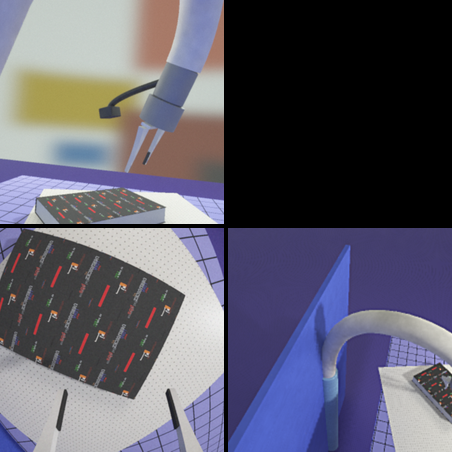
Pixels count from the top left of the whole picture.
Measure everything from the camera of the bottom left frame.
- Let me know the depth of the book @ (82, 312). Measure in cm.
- That's 17.4 cm.
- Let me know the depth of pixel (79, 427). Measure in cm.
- That's 24.6 cm.
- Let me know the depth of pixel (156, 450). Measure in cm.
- That's 28.1 cm.
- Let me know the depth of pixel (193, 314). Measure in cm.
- That's 21.9 cm.
